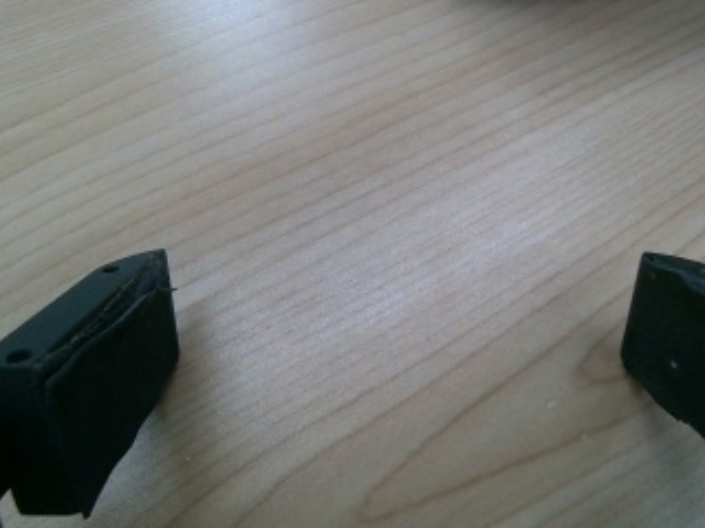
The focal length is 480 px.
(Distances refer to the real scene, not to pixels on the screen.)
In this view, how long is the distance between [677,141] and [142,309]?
0.129 metres

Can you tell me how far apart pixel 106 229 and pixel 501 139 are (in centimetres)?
9.7

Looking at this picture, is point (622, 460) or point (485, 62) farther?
point (485, 62)

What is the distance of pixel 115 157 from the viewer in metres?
0.117

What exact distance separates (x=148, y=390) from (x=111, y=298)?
0.057 feet

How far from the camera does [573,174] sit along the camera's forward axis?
4.53 inches

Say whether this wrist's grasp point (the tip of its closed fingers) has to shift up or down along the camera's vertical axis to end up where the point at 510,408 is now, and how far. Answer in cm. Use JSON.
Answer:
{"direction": "down", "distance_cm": 2.2}

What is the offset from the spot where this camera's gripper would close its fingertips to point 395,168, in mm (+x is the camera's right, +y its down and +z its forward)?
(1, -30, 3)

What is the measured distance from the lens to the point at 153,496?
0.085 meters

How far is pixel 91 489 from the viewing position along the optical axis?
63 millimetres

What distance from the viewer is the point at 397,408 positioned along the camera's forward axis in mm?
92

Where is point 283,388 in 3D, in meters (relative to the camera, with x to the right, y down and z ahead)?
(-0.014, 0.024, 0.094)

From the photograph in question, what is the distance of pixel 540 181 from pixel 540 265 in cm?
2.2

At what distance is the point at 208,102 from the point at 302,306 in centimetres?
6.3

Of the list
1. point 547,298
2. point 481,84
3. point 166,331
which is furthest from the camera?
point 481,84

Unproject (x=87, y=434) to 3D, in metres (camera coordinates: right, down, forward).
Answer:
(-0.035, 0.022, 0.062)

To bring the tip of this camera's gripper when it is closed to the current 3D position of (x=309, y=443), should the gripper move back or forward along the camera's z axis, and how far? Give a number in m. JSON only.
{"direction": "back", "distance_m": 0.023}

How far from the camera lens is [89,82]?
12.7cm

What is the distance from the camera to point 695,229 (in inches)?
4.29

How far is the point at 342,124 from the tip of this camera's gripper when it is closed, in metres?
0.045

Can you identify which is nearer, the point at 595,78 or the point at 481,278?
the point at 481,278

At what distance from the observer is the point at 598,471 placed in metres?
0.088

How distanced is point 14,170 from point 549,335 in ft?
0.427

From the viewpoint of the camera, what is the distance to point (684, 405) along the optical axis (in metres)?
0.075

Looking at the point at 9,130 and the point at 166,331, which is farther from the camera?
the point at 9,130

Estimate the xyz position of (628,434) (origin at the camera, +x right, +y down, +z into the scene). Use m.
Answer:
(0.053, 0.032, 0.091)

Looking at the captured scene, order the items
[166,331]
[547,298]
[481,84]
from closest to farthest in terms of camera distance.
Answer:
[166,331] → [547,298] → [481,84]
